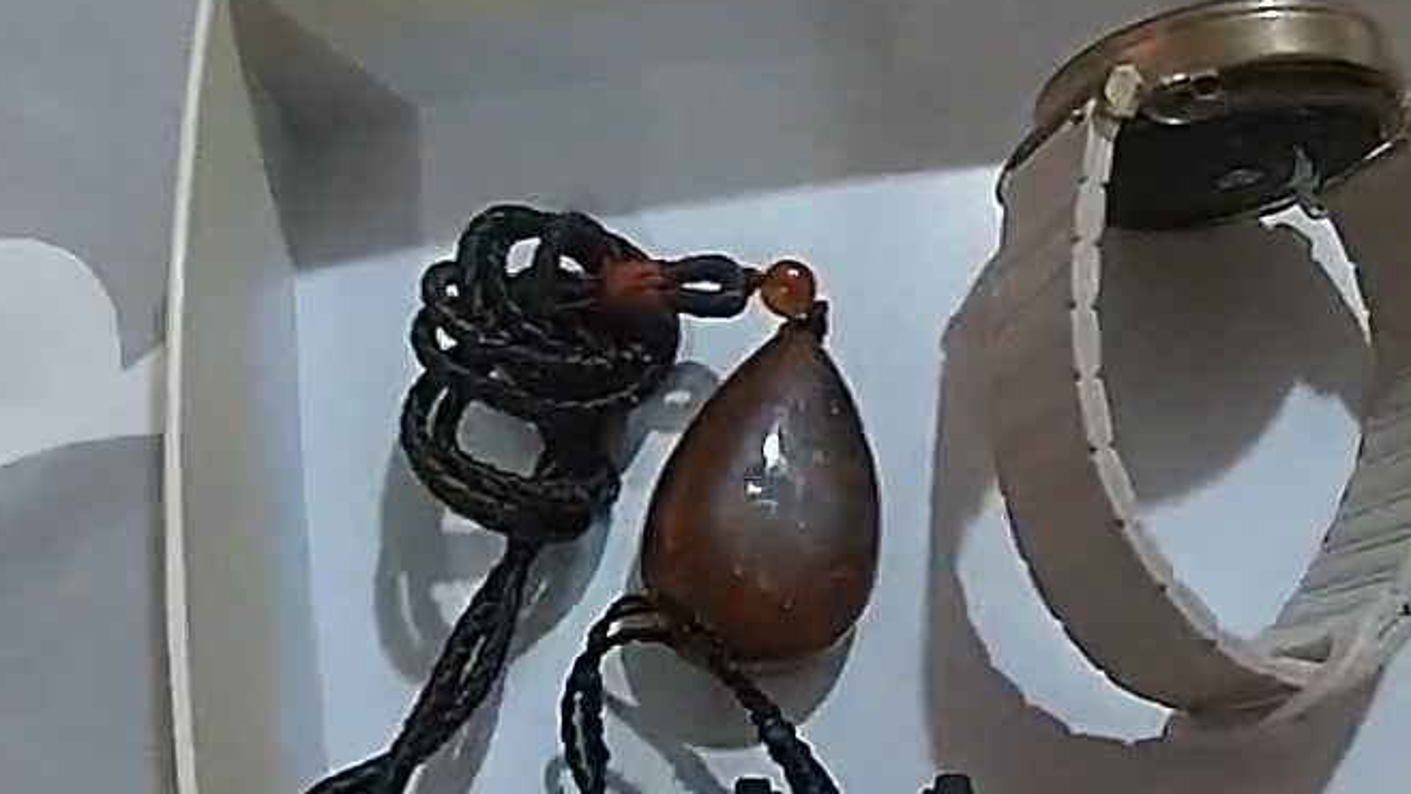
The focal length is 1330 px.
(1) Between the brown teardrop pendant and the watch, which one is actually bigger?
(A) the watch
(B) the brown teardrop pendant
Solution: (A) the watch
(2) To bring the brown teardrop pendant to the watch, is the motion to the right or to the left in the image?
(A) left
(B) right
Solution: (B) right
(3) Taking the brown teardrop pendant as the starting point, is the watch up or down in the frame?
(A) down
(B) up
Solution: (B) up
